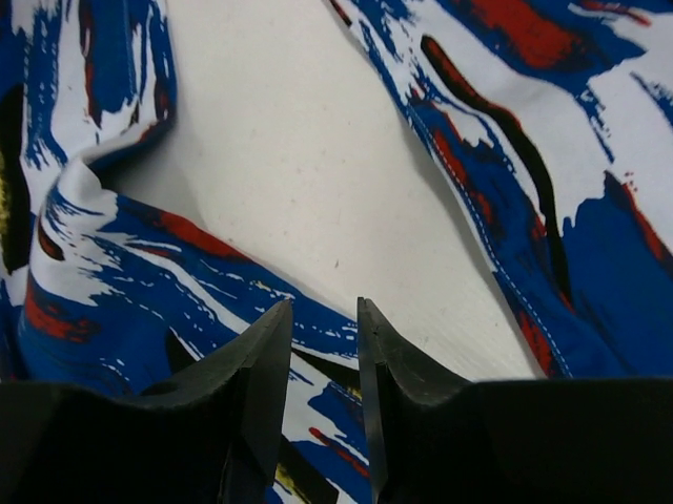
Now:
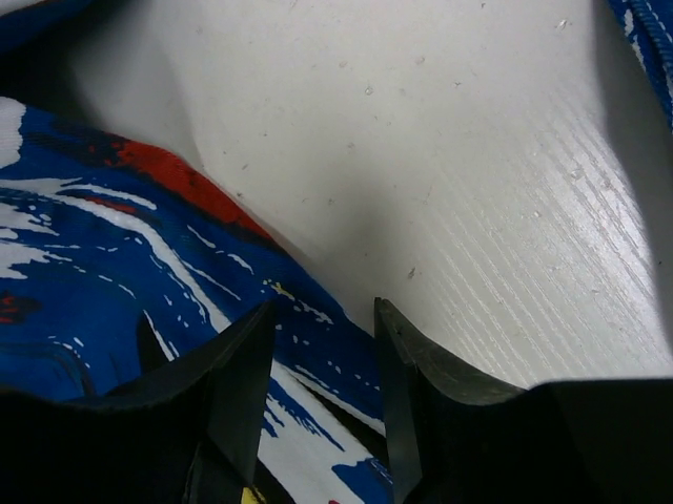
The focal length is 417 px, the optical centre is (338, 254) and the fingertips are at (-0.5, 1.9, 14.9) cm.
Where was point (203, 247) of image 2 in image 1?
[211, 271]
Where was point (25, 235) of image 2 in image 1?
[105, 270]
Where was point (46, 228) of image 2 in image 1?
[117, 265]
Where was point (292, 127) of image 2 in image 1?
[259, 197]
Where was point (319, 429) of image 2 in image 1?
[296, 375]
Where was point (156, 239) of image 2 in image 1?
[179, 271]
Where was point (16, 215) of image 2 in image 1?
[103, 256]
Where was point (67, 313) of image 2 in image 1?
[116, 335]
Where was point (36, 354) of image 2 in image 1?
[89, 375]
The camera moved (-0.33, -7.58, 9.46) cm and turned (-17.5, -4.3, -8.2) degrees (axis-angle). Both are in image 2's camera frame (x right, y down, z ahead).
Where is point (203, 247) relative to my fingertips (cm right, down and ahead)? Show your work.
Same point in image 1: (211, 271)
Lens distortion: small
With the camera's turn undone = (211, 271) rotated by (17.5, 4.3, 8.2) degrees = (248, 125)
Shift in y = 125 - 247 = -122 px
Pixels from centre = 125 - 254 = -129 px
Depth = (focal length × move down - pixels from centre × move ahead) / shift = (417 × (-7.58) - (-129) × 9.46) / (-122) = (-3160.86 - (-1220.34)) / (-122) = -1940.52 / (-122) = 15.9 cm
Right of the camera = (x - centre x) × depth / focal length = (203 - 338) × 15.9 / 417 = -5.1 cm
Down from the camera = (y - centre y) × depth / focal length = (247 - 254) × 15.9 / 417 = -0.3 cm
From the fingertips = (right, down, depth) - fingertips = (-5.1, -0.3, 15.9) - (-0.5, 1.9, 14.9) = (-4.6, -2.2, 1.0) cm
Would the fingertips close on that exact spot? no
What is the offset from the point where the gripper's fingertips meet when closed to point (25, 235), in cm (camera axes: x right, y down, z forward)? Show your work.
Same point in image 1: (105, 270)
Lens distortion: small
With the camera's turn undone = (105, 270) rotated by (17.5, 4.3, 8.2) degrees = (144, 110)
Shift in y = 110 - 235 = -125 px
Pixels from centre = 110 - 254 = -144 px
Depth = (focal length × move down - pixels from centre × move ahead) / shift = (417 × (-7.58) - (-144) × 9.46) / (-125) = (-3160.86 - (-1362.24)) / (-125) = -1798.62 / (-125) = 14.4 cm
Right of the camera ≈ -11.0 cm
Down from the camera ≈ -0.7 cm
From the fingertips = (right, down, depth) - fingertips = (-11.0, -0.7, 14.4) - (-0.5, 1.9, 14.9) = (-10.5, -2.6, -0.5) cm
Would the fingertips close on that exact spot? no
